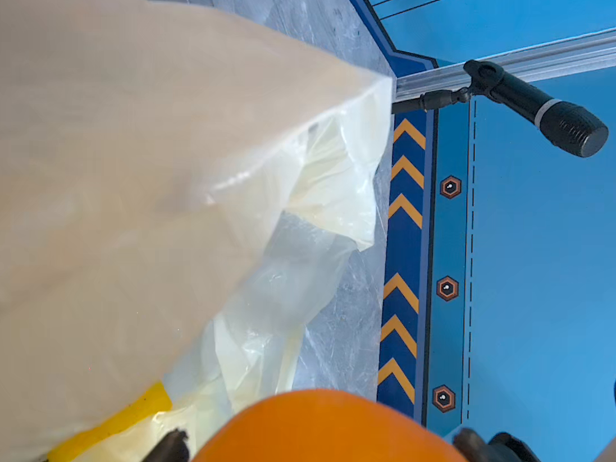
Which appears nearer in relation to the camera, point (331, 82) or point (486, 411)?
point (331, 82)

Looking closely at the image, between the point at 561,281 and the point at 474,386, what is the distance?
9.30 inches

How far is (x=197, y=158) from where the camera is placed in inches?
2.84

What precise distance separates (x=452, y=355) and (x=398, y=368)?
0.373 feet

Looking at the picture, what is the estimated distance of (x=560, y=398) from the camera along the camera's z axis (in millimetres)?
613

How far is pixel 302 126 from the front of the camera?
8.6 centimetres

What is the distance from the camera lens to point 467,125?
30.99 inches

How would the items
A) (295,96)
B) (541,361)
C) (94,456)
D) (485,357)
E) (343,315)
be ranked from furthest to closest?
(485,357)
(541,361)
(343,315)
(94,456)
(295,96)

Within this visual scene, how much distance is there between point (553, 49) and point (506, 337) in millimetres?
510

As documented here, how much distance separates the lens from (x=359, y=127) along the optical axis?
12.0cm

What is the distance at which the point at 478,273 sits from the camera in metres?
0.721

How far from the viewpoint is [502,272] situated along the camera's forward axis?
27.47 inches

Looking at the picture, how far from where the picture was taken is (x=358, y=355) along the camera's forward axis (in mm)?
636

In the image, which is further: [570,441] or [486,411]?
[486,411]

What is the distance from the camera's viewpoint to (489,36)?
2.300ft

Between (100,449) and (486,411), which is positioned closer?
(100,449)

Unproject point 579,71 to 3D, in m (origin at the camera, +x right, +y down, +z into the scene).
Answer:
(0.504, -0.277, 0.683)

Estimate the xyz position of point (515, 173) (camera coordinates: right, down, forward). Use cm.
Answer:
(40.4, -10.4, 71.7)

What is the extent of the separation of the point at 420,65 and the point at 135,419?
801mm

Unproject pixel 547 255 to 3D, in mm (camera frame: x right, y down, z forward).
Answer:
(433, 42, 662)

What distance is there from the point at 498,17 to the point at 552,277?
1.439 feet

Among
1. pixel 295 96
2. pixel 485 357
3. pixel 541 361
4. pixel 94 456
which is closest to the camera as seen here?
pixel 295 96

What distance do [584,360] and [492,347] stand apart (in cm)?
14.2
